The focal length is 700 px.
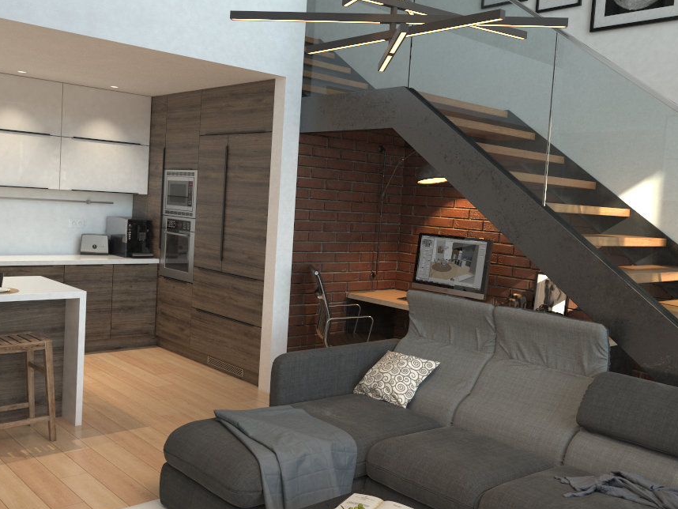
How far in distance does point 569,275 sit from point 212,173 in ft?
10.8

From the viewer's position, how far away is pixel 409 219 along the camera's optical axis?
6.13m

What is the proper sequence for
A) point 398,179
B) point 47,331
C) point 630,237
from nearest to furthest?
point 630,237
point 47,331
point 398,179

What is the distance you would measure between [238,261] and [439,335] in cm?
208

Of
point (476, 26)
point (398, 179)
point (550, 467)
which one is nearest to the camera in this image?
point (476, 26)

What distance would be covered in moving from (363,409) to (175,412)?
1.63m

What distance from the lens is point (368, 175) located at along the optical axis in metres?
5.89

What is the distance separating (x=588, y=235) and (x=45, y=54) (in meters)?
3.79

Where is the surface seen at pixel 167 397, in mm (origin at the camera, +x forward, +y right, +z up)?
(5098, -1251, -1043)

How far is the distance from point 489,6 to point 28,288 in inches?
128

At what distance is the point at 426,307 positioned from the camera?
14.0 feet

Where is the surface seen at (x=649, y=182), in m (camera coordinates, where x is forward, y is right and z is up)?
(3.46, 1.51, 0.35)

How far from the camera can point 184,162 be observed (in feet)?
20.6

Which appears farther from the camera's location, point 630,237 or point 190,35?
point 190,35

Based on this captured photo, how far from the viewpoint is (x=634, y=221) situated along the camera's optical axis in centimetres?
351

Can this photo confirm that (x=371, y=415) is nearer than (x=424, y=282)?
Yes

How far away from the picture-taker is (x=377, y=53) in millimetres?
4792

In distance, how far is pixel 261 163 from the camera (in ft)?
17.8

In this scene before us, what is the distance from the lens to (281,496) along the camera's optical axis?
293 centimetres

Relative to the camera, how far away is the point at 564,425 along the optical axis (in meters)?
3.37

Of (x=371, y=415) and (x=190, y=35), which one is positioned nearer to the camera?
(x=371, y=415)

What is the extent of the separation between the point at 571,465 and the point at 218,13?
11.7 ft

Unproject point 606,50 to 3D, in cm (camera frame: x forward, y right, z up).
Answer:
(481, 182, 139)
